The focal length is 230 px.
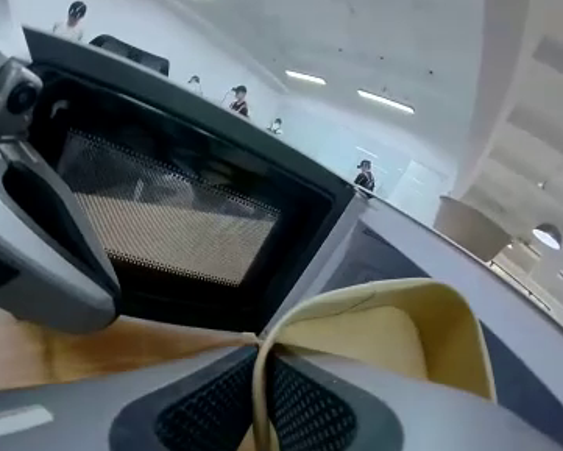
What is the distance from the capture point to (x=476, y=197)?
4.771 m

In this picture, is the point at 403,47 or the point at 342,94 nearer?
the point at 403,47

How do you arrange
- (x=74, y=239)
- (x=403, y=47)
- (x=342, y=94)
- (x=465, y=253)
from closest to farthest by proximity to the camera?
(x=74, y=239), (x=465, y=253), (x=403, y=47), (x=342, y=94)

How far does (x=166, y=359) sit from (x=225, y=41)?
19.245 feet

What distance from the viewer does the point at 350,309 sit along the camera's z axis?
125 mm

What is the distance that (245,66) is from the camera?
15.802ft

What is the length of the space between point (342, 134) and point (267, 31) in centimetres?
291.2

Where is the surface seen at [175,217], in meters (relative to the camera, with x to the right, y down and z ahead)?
(-0.101, -0.008, 0.213)

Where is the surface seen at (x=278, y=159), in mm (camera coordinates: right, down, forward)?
(-3, -58, 204)

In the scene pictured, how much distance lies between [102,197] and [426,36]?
13.734 feet

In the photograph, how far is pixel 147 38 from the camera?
3.323 m

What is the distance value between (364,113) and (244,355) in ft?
19.389

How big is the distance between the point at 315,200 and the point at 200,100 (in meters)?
0.145

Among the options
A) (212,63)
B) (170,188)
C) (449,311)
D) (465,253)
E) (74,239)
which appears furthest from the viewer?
(212,63)

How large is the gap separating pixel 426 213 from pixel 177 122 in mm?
5384

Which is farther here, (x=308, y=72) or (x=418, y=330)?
(x=308, y=72)

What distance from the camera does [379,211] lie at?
23.5cm

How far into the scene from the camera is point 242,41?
4.431 meters

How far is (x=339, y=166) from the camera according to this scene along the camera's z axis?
527.6cm

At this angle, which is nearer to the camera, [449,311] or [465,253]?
[449,311]

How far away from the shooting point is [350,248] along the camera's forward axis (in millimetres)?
276

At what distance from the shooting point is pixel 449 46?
2.436m

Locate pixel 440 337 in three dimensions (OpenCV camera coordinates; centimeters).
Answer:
(10.2, 7.1, 12.8)
